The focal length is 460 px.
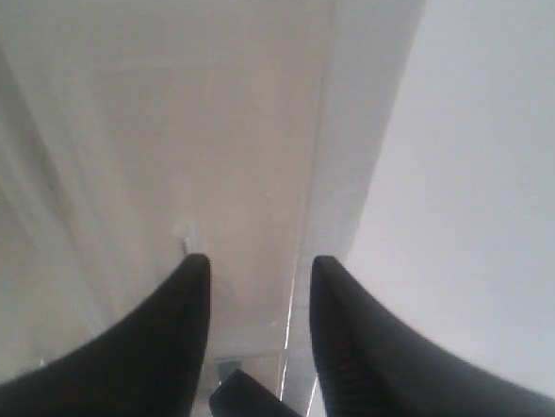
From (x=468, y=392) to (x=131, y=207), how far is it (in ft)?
0.344

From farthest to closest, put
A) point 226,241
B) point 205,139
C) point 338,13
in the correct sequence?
point 226,241
point 205,139
point 338,13

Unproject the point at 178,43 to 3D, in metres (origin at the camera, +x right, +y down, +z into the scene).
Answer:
(-0.021, -0.035, 0.097)

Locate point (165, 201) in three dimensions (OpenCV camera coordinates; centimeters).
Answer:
(-3.3, -0.2, 13.6)

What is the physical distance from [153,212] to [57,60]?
2.08 inches

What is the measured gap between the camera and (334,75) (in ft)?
0.337

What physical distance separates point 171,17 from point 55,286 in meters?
0.115

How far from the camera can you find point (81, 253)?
15.4 cm

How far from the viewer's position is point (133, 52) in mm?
99

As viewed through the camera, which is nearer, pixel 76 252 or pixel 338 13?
pixel 338 13

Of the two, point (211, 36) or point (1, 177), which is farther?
point (1, 177)

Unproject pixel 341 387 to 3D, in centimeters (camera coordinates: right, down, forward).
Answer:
(1.3, 3.7, 9.9)

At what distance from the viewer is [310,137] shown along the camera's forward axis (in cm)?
11.7

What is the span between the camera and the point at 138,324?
81mm

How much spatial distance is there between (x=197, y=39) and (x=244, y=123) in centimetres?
2.5

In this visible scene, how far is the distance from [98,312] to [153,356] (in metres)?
0.123

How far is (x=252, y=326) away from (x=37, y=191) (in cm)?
10.4

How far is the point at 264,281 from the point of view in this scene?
0.564 ft

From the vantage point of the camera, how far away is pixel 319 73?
102 mm

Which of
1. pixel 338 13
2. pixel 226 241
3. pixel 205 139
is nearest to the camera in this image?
pixel 338 13

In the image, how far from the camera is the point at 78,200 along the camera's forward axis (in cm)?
13.6

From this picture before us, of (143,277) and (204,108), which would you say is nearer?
(204,108)

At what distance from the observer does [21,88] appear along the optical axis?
108 millimetres
